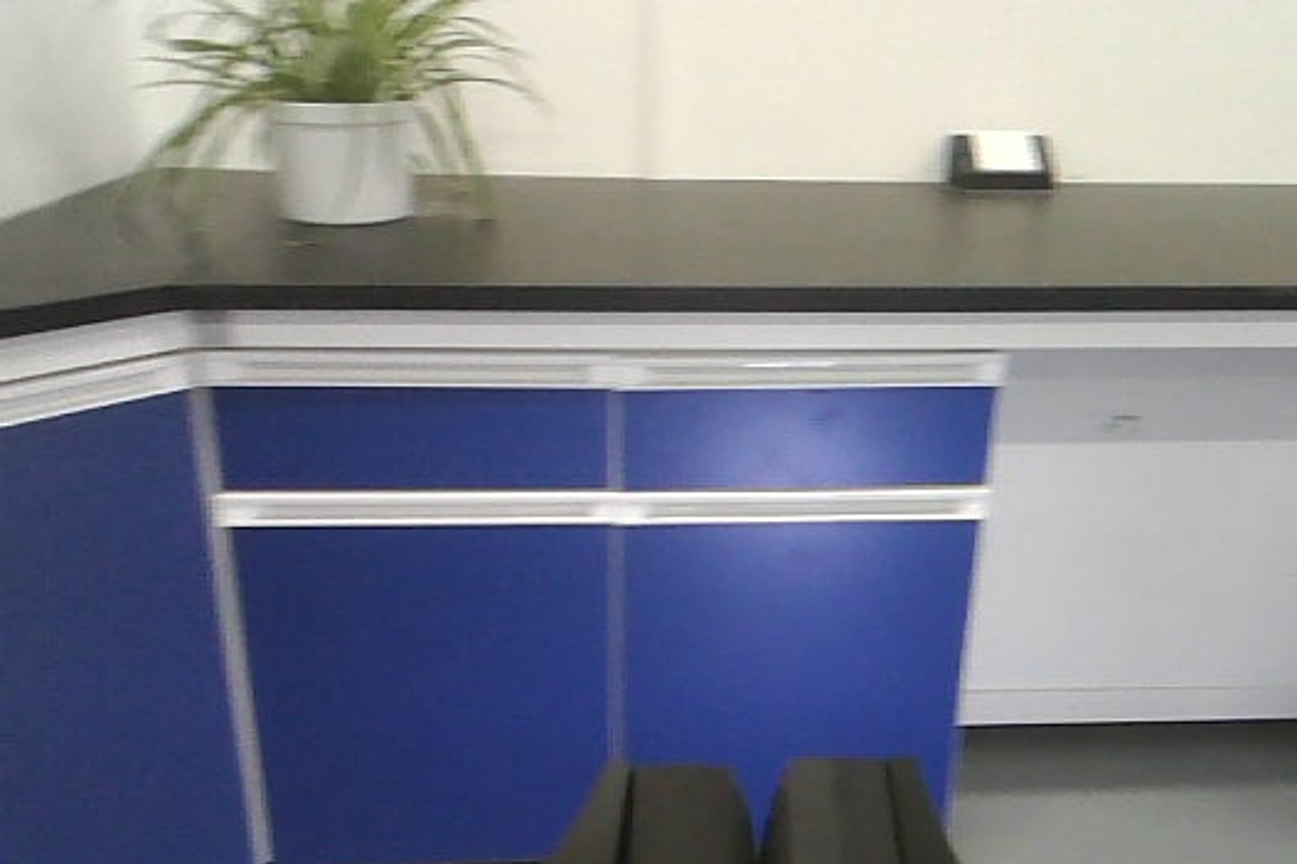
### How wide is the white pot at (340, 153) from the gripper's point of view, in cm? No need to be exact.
That'd be about 14 centimetres.

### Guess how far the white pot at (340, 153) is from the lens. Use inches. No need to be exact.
51 inches, roughly.

